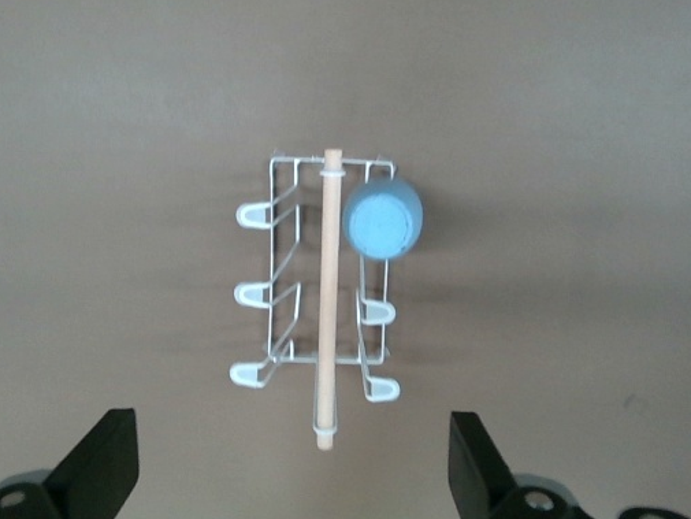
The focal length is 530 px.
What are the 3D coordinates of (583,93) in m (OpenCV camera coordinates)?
(0.253, -0.176, 0.565)

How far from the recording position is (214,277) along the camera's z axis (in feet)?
1.970

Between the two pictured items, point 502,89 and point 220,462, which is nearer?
point 502,89

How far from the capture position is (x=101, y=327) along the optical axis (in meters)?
0.610

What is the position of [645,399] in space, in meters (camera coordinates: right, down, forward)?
(0.355, 0.165, 0.643)

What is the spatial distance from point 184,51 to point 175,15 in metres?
0.037

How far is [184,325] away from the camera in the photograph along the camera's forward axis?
2.007ft

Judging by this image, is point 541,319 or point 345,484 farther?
point 345,484

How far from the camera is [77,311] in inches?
23.85

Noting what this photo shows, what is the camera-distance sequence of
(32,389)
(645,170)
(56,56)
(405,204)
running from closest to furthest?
1. (405,204)
2. (56,56)
3. (645,170)
4. (32,389)

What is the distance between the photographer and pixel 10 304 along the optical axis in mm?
602

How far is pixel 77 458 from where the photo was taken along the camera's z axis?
12.1 centimetres

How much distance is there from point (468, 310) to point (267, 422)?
0.274 m

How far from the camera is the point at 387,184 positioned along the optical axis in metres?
0.450

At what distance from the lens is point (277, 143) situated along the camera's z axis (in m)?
0.570

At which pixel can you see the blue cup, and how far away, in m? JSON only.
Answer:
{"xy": [381, 218], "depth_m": 0.428}

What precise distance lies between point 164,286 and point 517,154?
1.380 ft

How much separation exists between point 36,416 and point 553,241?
2.116ft

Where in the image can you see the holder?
(282,306)
